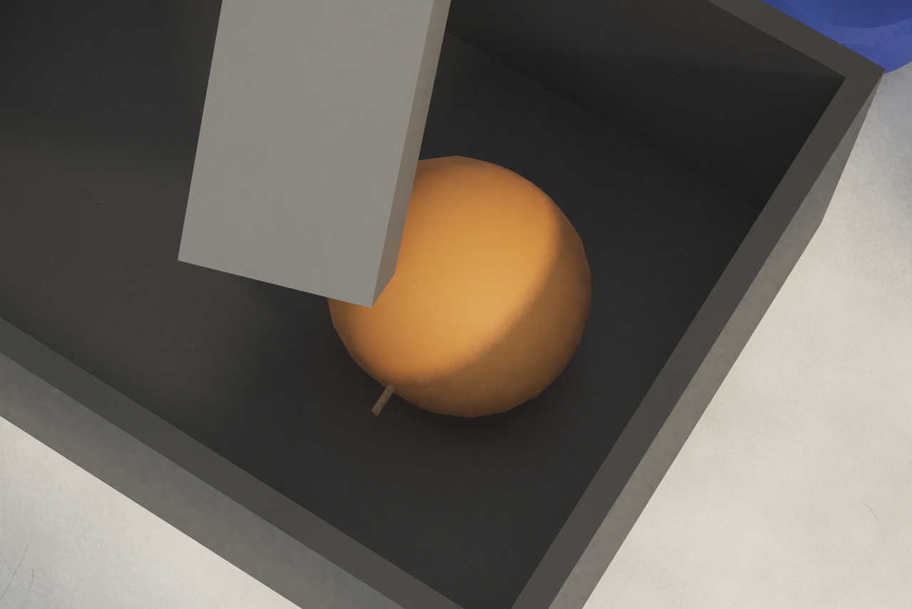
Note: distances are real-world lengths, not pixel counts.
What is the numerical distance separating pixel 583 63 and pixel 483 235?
0.315 ft

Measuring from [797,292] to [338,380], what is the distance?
0.154 m

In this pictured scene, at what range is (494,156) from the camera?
72.2cm

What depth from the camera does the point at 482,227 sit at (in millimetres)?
627

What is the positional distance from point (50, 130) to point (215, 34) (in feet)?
0.214

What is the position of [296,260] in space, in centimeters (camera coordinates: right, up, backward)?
(-4.4, 1.2, -59.3)

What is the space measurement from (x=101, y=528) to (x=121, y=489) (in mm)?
15

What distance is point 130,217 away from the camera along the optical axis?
716 mm

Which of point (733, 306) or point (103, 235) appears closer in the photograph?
point (733, 306)

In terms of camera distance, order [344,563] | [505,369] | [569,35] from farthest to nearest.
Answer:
[569,35] → [505,369] → [344,563]

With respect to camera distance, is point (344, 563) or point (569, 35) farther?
point (569, 35)

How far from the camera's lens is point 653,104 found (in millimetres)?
691

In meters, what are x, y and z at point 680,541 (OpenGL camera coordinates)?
(0.071, -0.075, -0.682)

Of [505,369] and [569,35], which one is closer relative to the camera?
[505,369]

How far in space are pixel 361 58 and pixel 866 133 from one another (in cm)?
22.4

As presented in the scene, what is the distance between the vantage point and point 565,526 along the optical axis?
56.1cm

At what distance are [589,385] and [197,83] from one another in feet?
0.556

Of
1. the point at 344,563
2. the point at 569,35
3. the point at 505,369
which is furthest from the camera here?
the point at 569,35

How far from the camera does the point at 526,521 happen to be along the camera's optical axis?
68.1 centimetres

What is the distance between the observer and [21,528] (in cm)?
68.5

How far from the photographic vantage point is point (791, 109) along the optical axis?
2.095ft

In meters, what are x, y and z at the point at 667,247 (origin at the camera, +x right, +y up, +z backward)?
(0.070, 0.019, -0.711)

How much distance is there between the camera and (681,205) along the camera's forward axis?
0.716 m
